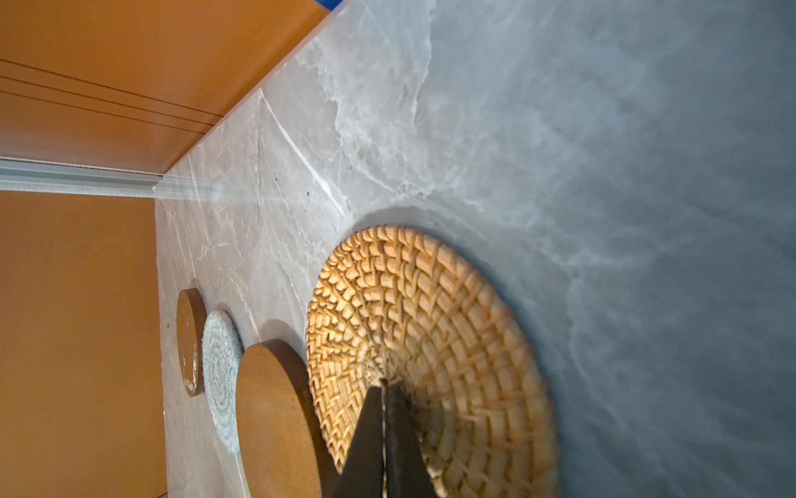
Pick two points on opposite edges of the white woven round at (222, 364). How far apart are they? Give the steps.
True size: about 10.7 cm
Edges: (222, 310), (222, 441)
Size in pixels = 441 - 310 = 131 px
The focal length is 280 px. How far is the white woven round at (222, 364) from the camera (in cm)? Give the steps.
Depth = focal length * true size / size in pixels = 280 * 10.7 / 131 = 22.9 cm
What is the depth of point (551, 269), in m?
0.067
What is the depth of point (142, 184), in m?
0.562
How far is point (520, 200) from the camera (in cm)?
7.1
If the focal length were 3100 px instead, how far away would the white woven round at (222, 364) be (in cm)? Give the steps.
Depth = focal length * true size / size in pixels = 3100 * 10.7 / 131 = 253.2 cm
